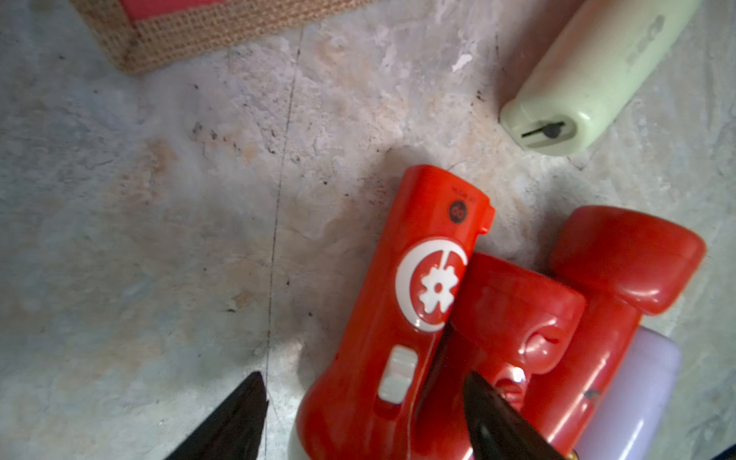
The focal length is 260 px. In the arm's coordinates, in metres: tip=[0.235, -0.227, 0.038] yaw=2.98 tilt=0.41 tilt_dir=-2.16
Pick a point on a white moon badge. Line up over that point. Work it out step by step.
White moon badge: pixel (430, 286)
Where the gripper would land: (363, 380)
Gap right in the image ≈ 0.024 m
Gap up in the image ≈ 0.032 m
Image right, in the arm's axes = (cos(yaw), sin(yaw)) = (cos(2.98), sin(2.98)) = (-0.987, 0.161)
Image up, in the arm's axes = (-sin(yaw), cos(yaw)) = (-0.161, -0.987)
Move = gap right × image right + gap up × image up = 0.024 × (-0.987, 0.161) + 0.032 × (-0.161, -0.987) = (-0.029, -0.028) m
New position = tip + move = (0.235, -0.227) + (-0.029, -0.028) = (0.206, -0.255) m
Distance to move = √((-0.029)² + (-0.028)²) = 0.040 m
Lined up already (within 0.02 m)? 0.040 ≥ 0.02, so no
